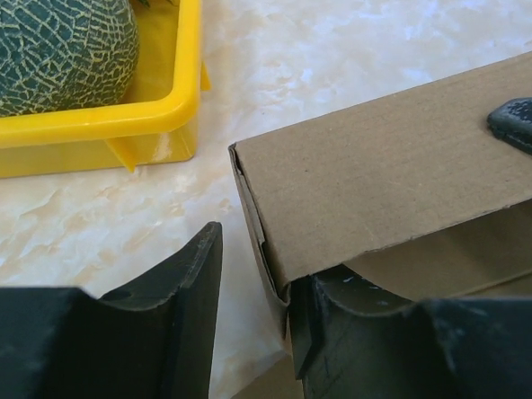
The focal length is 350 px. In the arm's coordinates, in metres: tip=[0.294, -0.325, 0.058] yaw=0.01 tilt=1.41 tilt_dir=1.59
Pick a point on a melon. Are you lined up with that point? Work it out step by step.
Melon: at (48, 35)
Going straight down, the gripper lands at: (251, 229)
Gap right in the picture ≈ -0.089 m
Gap up in the picture ≈ 0.078 m
Picture right, in the arm's axes = (cos(yaw), sin(yaw)) = (cos(0.01), sin(0.01)) = (1.000, 0.010)
Picture up, in the arm's axes = (-sin(yaw), cos(yaw)) = (-0.010, 1.000)
Move = gap right · picture right + gap up · picture up = -0.089 · (1.000, 0.010) + 0.078 · (-0.010, 1.000) = (-0.090, 0.077) m
Target = tip + move = (0.294, -0.325) + (-0.090, 0.077) = (0.204, -0.248) m
Length of the move = √((-0.090)² + 0.077²) = 0.118 m
Lined up (within 0.02 m)? 0.118 ≥ 0.02, so no
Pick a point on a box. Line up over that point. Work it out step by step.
Box: at (394, 187)
Going straight down, the gripper lands at: (251, 229)
Gap right in the picture ≈ 0.045 m
Gap up in the picture ≈ -0.009 m (measured parallel to the ground, though from here the point appears above the landing spot)
Picture right, in the arm's axes = (cos(yaw), sin(yaw)) = (cos(0.01), sin(0.01)) = (1.000, 0.010)
Picture up, in the arm's axes = (-sin(yaw), cos(yaw)) = (-0.010, 1.000)
Move = gap right · picture right + gap up · picture up = 0.045 · (1.000, 0.010) + (-0.009) · (-0.010, 1.000) = (0.045, -0.009) m
Target = tip + move = (0.294, -0.325) + (0.045, -0.009) = (0.339, -0.334) m
Length of the move = √(0.045² + (-0.009)²) = 0.046 m
Lined up already (within 0.02 m)? 0.046 ≥ 0.02, so no
